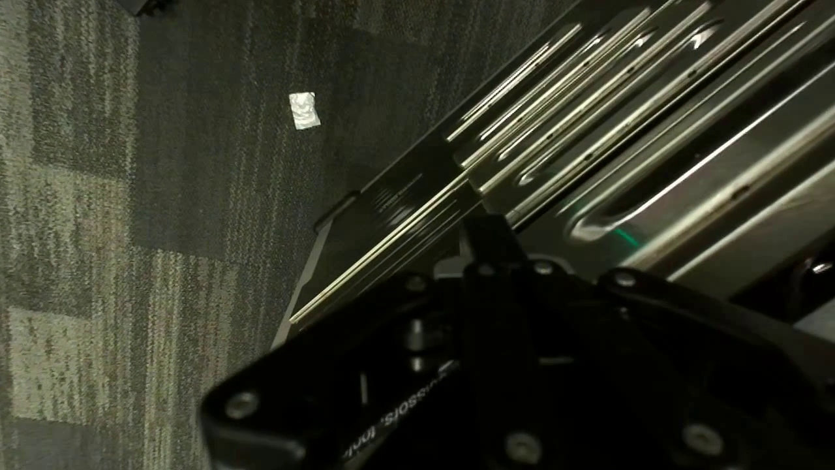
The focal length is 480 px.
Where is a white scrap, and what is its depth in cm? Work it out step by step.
Pixel: (304, 110)
Opposite edges: (300, 92), (308, 128)
Span in the image = √((308 - 300)² + (128 - 92)²) = 37 px
Real span ≈ 7.6 cm
Distance = focal length · real span / span in the image = 480 · 7.6 / 37 = 98.6 cm
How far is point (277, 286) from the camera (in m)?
1.14
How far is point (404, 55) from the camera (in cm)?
98.4
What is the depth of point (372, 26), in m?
0.97
